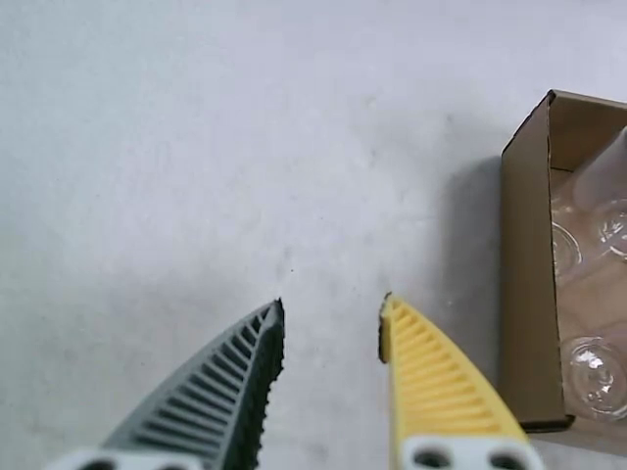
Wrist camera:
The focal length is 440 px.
(1) how far apart pixel (465, 33) and pixel (490, 25)
(Unit: cm)
Solution: Approximately 2.3 centimeters
(2) Tell me which of pixel (472, 252) and pixel (490, 25) sits nearer to the lens.
Solution: Pixel (472, 252)
(3) Is pixel (465, 33) less than 80 centimeters out from the lens? (Y/N)
Solution: Y
(4) Estimate depth: pixel (550, 62). (Unit: cm)
Solution: Approximately 31.1 centimeters
